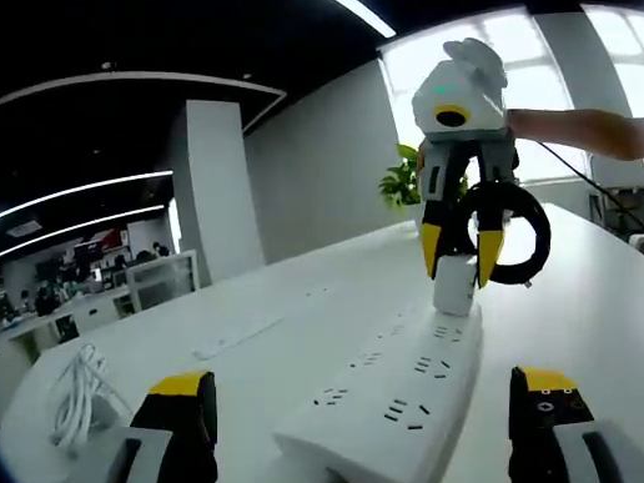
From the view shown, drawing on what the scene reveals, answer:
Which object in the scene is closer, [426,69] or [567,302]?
[567,302]

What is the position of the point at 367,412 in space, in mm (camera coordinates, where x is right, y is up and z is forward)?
(21, -89, 116)

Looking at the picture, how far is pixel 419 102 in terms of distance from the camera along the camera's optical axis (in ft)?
0.589

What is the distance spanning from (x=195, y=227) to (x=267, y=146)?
1537mm

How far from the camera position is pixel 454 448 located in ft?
0.324

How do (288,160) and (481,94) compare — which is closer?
(481,94)

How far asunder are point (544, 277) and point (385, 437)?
0.342m

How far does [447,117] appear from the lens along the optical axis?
175mm

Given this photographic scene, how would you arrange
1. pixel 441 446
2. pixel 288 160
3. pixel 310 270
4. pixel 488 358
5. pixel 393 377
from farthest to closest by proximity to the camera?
pixel 288 160 > pixel 310 270 > pixel 488 358 > pixel 393 377 > pixel 441 446

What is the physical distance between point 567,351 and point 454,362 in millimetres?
108

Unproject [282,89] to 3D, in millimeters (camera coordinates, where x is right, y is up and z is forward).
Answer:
(-542, 1885, 2886)

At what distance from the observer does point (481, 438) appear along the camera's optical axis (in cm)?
9.7

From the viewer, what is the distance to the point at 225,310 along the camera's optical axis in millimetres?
520

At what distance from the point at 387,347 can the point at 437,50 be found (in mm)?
2824

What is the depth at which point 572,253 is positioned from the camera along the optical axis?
32.1cm

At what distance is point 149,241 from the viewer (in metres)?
4.512

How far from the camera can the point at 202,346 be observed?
338 millimetres

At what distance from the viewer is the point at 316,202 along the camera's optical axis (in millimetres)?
3052

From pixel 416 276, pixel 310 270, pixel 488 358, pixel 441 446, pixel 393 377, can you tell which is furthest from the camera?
pixel 310 270

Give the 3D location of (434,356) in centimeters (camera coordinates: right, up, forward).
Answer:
(7.4, -7.7, 15.4)

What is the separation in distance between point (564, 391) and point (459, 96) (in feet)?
0.625

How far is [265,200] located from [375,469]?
12.052 ft

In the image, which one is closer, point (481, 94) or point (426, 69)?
point (481, 94)
